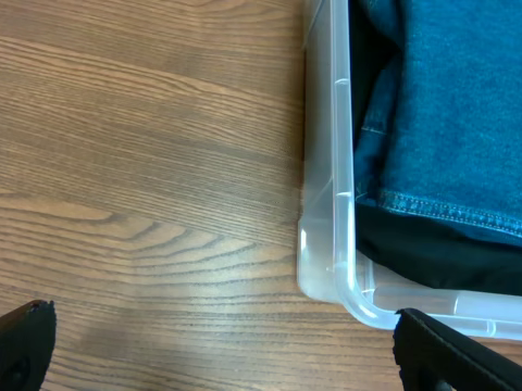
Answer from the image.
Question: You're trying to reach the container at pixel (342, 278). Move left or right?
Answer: right

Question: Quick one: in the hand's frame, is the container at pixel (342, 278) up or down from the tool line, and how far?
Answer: 0.065 metres down

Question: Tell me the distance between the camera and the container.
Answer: 0.210 metres

